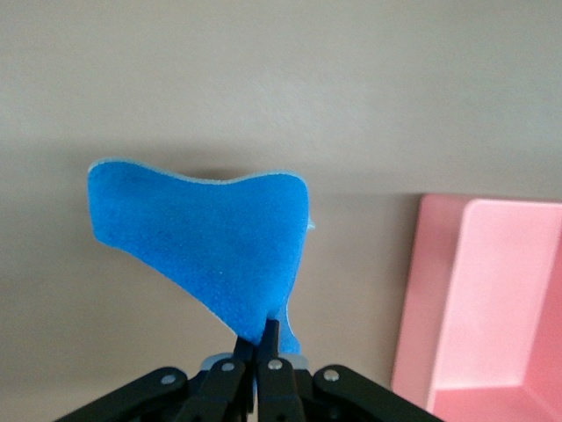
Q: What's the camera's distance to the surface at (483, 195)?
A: 45.7 cm
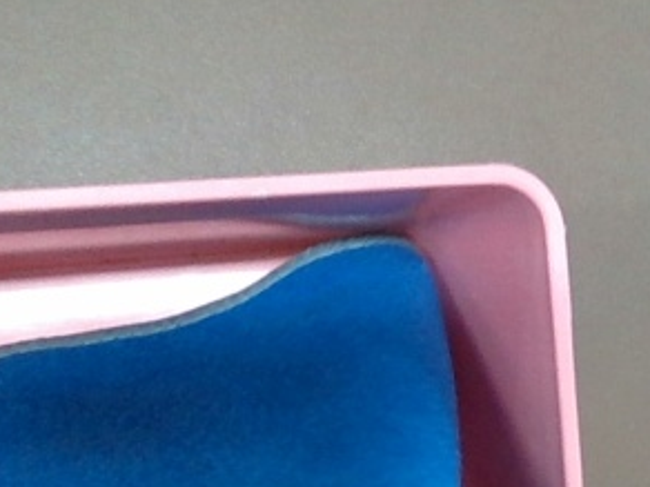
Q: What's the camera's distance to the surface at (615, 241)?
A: 29.0 cm
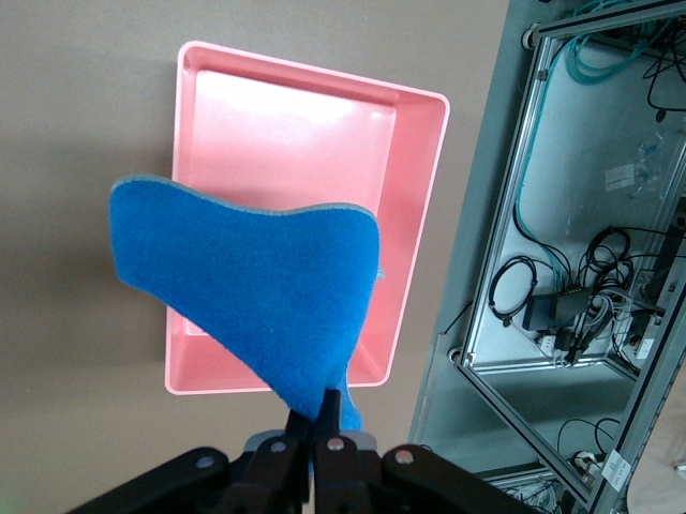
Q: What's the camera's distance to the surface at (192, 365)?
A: 45.2 cm
